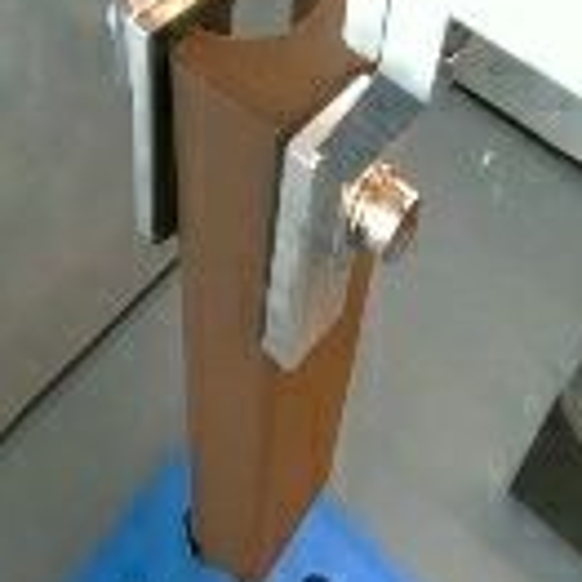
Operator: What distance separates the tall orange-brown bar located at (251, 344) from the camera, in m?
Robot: 0.161 m.
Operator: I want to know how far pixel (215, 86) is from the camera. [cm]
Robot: 12.8 cm.
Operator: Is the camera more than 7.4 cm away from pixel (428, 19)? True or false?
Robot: True.
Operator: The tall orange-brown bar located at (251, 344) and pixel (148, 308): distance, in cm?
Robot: 33.5 cm.
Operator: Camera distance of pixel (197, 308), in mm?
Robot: 167 mm.
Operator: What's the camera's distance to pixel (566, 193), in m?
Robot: 0.581 m.
